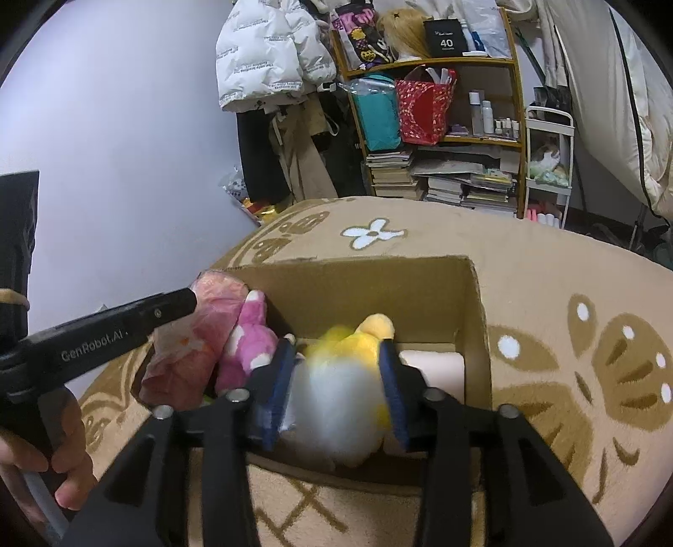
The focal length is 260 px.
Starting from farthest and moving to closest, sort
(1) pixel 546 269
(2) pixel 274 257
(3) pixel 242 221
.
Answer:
1. (3) pixel 242 221
2. (2) pixel 274 257
3. (1) pixel 546 269

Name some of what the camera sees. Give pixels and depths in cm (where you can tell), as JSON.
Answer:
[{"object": "fuzzy white plush toy", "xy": [332, 404]}, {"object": "matt brown cardboard box", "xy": [370, 290], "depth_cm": 20.0}, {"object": "woven tan carpet", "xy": [567, 303]}]

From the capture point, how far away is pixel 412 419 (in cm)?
6.8

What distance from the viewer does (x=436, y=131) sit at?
0.78 meters

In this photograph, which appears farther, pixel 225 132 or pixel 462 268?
pixel 225 132

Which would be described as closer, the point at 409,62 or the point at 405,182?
the point at 409,62

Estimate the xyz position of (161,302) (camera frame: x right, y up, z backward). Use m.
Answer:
(-0.104, -0.014, -0.129)

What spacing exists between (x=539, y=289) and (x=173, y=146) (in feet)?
4.34

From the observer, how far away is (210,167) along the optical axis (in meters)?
1.06

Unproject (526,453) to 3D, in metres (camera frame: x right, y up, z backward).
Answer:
(0.055, -0.050, -0.046)

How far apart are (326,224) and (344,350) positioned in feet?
1.15

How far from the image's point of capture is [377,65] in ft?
2.45

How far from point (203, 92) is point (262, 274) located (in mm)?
1257

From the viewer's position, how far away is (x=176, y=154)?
0.92m

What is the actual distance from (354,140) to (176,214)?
2.938 feet

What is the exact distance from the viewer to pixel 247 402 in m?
0.07

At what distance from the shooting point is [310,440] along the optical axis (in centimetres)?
11.6

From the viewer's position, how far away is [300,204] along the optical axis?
652mm
